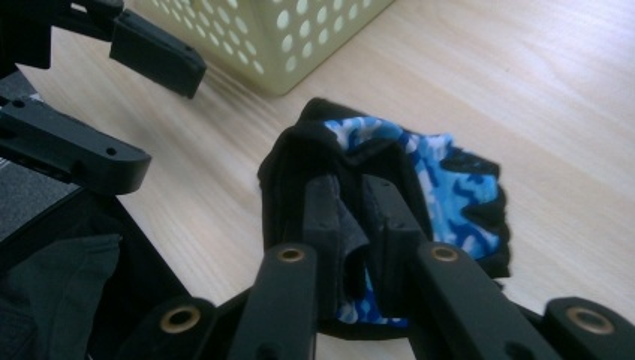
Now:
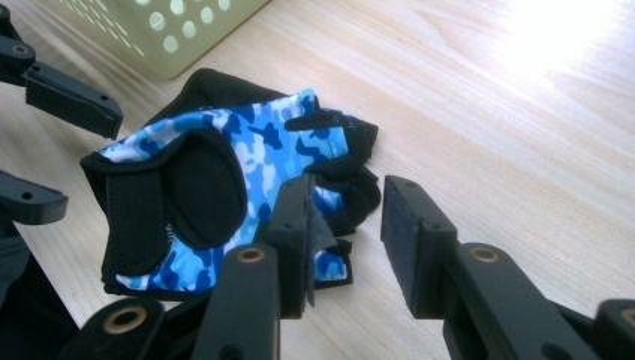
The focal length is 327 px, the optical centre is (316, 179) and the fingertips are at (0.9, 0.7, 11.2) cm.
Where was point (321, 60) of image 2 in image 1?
[431, 86]
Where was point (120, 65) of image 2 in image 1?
[227, 79]
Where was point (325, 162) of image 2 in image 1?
[478, 205]
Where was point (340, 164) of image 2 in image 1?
[491, 208]
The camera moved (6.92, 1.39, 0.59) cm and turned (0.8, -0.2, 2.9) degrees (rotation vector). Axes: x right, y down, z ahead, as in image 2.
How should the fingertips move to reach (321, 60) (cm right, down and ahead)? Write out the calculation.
Same point in image 1: (431, 86)
Lens distortion: small
With the camera's turn undone = (431, 86) rotated by (-0.8, 0.2, -2.9) degrees = (427, 85)
Disparity in x = 427 - 321 = 106 px
Pixels from centre = 427 - 316 = 111 px
Depth = (focal length * move right - pixels from centre * move ahead) / disparity = (327 * 6.92 - 111 * 0.59) / 106 = (2262.84 - 65.49) / 106 = 2197.35 / 106 = 20.7 cm
Right of the camera = (x - centre x) * depth / focal length = (321 - 316) * 20.7 / 327 = 0.3 cm
Down from the camera = (y - centre y) * depth / focal length = (60 - 179) * 20.7 / 327 = -7.5 cm
Offset = (right, down, depth) - fingertips = (0.3, -7.5, 20.7) - (0.9, 0.7, 11.2) = (-0.6, -8.2, 9.5) cm
Between the fingers? no
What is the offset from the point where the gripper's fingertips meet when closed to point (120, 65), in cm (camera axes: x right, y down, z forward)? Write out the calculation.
Same point in image 1: (227, 79)
Lens distortion: small
With the camera's turn undone = (227, 79) rotated by (-0.8, 0.2, -2.9) degrees = (224, 89)
Disparity in x = 224 - 120 = 104 px
Pixels from centre = 224 - 316 = -92 px
Depth = (focal length * move right - pixels from centre * move ahead) / disparity = (327 * 6.92 - (-92) * 0.59) / 104 = (2262.84 - (-54.28)) / 104 = 2317.12 / 104 = 22.3 cm
Right of the camera ~ -13.6 cm
Down from the camera ~ -7.9 cm
Offset = (right, down, depth) - fingertips = (-13.6, -7.9, 22.3) - (0.9, 0.7, 11.2) = (-14.5, -8.6, 11.1) cm
Between the fingers? no
